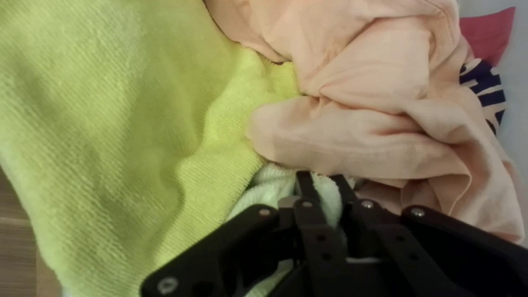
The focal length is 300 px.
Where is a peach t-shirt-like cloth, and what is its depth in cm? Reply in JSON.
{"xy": [385, 125], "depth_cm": 14.9}
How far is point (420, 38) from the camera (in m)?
0.18
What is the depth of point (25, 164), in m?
0.11
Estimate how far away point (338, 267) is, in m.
0.08
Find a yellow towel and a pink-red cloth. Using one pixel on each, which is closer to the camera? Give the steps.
Yellow towel: at (133, 90), depth ~ 13.4 cm
Pink-red cloth: at (486, 29), depth ~ 20.7 cm
Comparison: 13.4 < 20.7
Answer: yellow towel
